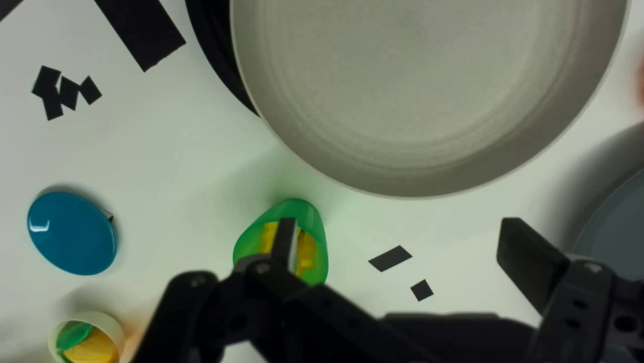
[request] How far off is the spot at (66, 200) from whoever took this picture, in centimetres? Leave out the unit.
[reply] 37.9
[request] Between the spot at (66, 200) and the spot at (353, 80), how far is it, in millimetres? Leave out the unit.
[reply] 312
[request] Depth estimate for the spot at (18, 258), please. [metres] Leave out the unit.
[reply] 0.420
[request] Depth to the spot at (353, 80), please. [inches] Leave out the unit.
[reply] 11.5
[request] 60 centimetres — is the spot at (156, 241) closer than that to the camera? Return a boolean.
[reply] True
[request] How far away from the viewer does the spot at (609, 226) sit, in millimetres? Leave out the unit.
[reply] 329
